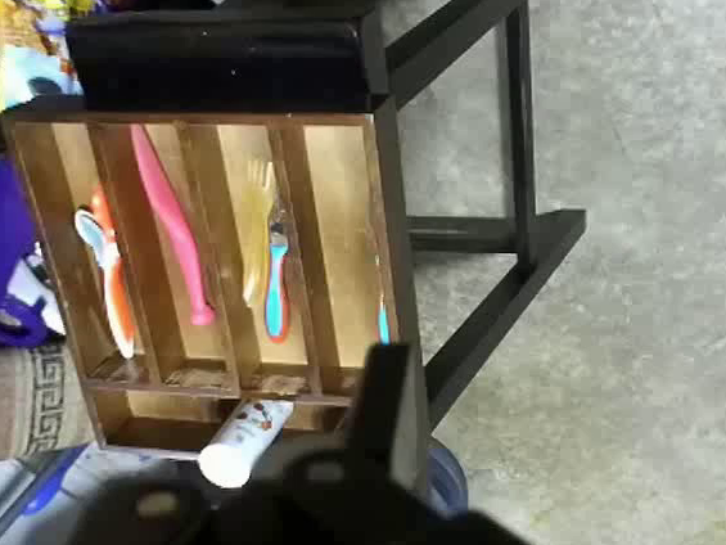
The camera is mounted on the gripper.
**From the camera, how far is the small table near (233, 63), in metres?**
0.690 metres

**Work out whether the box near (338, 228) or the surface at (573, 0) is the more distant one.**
the surface at (573, 0)

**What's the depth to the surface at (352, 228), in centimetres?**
73.4 centimetres

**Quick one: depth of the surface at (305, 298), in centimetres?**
73.1 centimetres

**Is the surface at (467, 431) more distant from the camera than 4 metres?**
no

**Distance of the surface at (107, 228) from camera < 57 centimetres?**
no

